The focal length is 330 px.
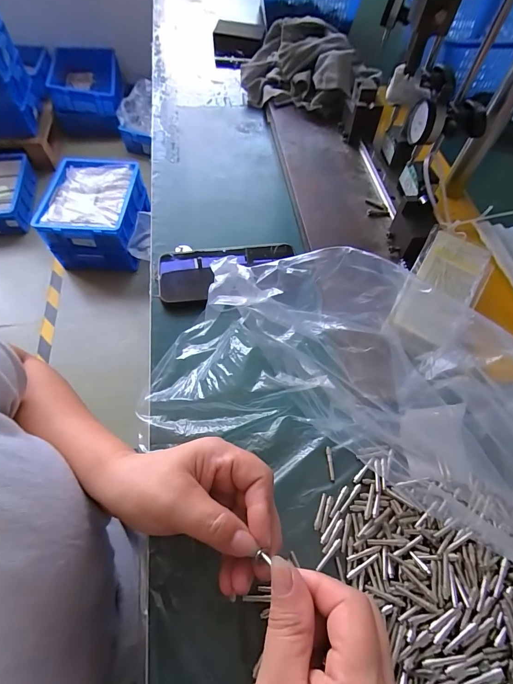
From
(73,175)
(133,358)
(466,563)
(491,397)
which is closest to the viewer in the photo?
(466,563)

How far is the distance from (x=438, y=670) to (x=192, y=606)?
6.85 inches

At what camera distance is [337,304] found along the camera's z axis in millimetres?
267

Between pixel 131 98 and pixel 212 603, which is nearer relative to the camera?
pixel 212 603

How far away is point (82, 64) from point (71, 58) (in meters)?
0.060

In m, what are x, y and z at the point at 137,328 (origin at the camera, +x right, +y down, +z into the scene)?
(-0.442, -0.040, 1.288)

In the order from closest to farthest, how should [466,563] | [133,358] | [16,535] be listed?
1. [16,535]
2. [466,563]
3. [133,358]

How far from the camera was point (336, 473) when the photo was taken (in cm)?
27.9

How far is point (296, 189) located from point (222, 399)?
0.332m

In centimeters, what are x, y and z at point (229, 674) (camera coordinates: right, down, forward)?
(-1.8, 21.9, 19.8)

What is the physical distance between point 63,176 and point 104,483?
1.551 meters

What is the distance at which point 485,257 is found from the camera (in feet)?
1.132

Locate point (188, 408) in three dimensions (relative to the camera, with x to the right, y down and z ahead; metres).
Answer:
(-0.060, 0.063, 0.300)

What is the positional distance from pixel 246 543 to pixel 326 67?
637mm

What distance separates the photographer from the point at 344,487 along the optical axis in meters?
0.270

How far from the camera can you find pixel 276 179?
50.8 centimetres

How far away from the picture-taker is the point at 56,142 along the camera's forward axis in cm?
207.9

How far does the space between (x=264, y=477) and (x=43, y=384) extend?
244 millimetres

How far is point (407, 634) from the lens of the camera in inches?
7.94

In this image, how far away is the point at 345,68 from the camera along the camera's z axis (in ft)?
1.768

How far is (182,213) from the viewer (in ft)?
1.522

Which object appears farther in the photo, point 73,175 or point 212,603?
point 73,175

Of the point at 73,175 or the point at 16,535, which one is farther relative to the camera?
the point at 73,175
